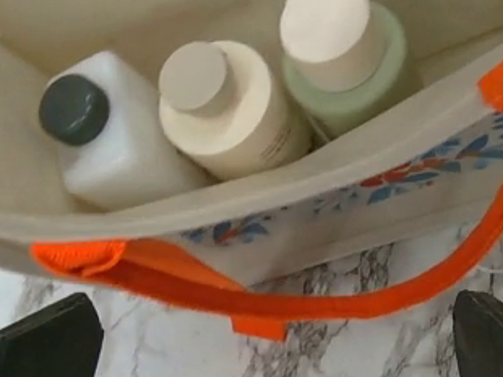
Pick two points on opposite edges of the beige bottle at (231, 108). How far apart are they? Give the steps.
Real size ≈ 6.3 cm
Edge pixels: (177, 145), (274, 79)
Size in pixels = √((274 − 177)² + (145 − 79)²) = 117 px
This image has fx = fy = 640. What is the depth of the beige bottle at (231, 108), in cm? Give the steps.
Depth = focal length × real size / size in pixels = 640 × 6.3 / 117 = 34.5 cm
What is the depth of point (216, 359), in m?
0.46
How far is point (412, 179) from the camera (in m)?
0.42
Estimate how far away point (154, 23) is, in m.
0.38
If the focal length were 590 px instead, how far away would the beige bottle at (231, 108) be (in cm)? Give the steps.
Depth = focal length × real size / size in pixels = 590 × 6.3 / 117 = 31.8 cm
